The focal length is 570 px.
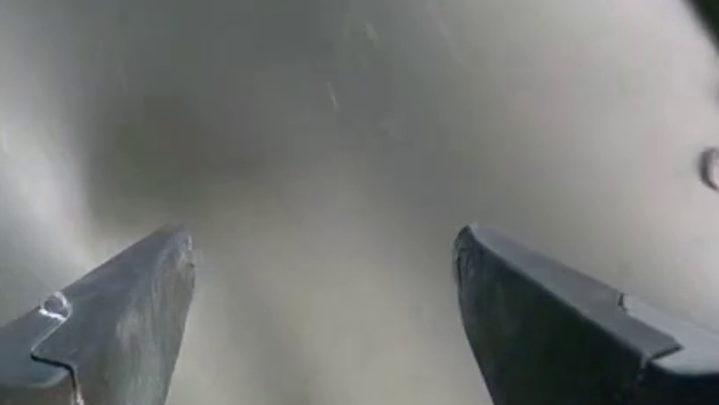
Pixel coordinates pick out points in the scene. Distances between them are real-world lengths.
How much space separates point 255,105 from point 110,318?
0.19 meters

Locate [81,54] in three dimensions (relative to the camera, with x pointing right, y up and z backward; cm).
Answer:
(-11.4, 6.0, -21.8)

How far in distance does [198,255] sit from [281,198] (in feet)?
0.15

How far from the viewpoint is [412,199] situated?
0.28 m

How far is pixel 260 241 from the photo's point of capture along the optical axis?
0.834 ft

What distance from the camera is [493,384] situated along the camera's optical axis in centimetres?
9.7

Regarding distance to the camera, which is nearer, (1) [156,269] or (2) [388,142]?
(1) [156,269]

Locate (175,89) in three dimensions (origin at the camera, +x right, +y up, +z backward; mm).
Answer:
(-78, 48, -232)

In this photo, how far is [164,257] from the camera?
85mm

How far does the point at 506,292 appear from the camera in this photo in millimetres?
90

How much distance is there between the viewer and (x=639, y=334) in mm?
71

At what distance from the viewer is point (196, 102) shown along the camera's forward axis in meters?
0.24

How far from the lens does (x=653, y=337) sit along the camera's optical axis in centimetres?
7.1

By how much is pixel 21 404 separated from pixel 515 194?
0.27 m

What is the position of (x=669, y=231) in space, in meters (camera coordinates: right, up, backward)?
(0.162, -0.014, -0.328)

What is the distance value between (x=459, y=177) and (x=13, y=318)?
0.686 ft

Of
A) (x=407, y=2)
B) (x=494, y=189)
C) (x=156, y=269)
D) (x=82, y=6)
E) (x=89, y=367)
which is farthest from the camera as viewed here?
(x=494, y=189)

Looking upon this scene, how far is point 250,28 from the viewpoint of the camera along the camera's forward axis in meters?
0.24

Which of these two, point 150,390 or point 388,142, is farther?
point 388,142

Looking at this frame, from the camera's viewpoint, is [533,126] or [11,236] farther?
[533,126]

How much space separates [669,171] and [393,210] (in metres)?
0.16

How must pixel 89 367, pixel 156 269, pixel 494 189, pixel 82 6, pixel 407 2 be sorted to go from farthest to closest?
1. pixel 494 189
2. pixel 407 2
3. pixel 82 6
4. pixel 156 269
5. pixel 89 367

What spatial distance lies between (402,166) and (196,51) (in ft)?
0.35
